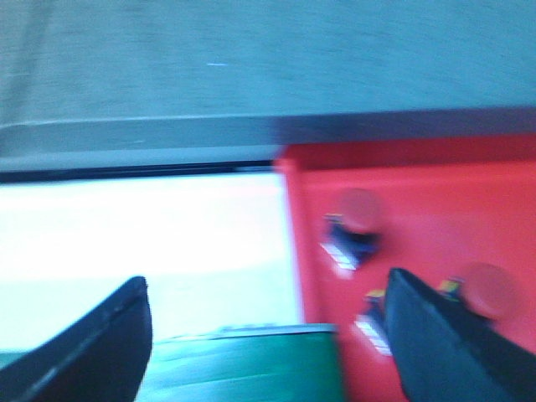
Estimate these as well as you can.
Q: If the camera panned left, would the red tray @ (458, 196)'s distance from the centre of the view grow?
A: Yes.
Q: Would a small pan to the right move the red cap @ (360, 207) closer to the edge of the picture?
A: No.
